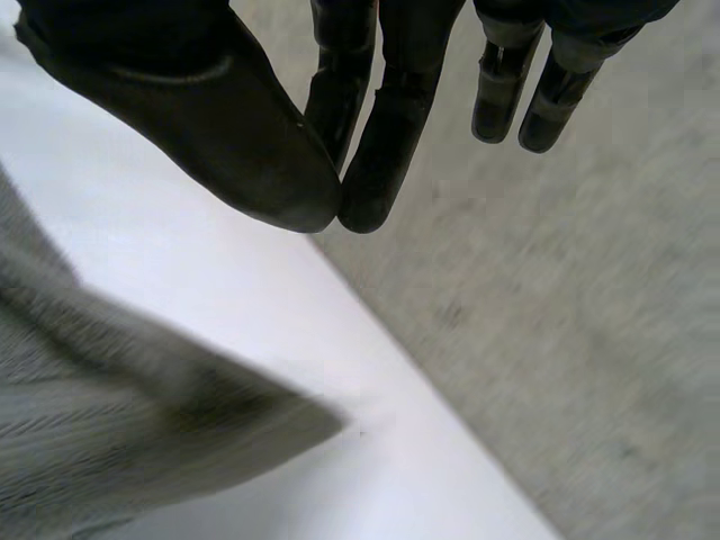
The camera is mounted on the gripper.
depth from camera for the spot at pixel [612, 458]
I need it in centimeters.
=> 41.0 centimeters
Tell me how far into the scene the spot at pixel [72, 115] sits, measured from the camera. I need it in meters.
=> 0.420 meters
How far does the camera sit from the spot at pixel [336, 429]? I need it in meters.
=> 0.345 meters
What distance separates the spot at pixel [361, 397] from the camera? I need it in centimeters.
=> 39.2 centimeters
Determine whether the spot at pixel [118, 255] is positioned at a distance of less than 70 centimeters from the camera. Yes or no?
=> Yes
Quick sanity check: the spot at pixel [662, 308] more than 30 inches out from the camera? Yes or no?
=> No
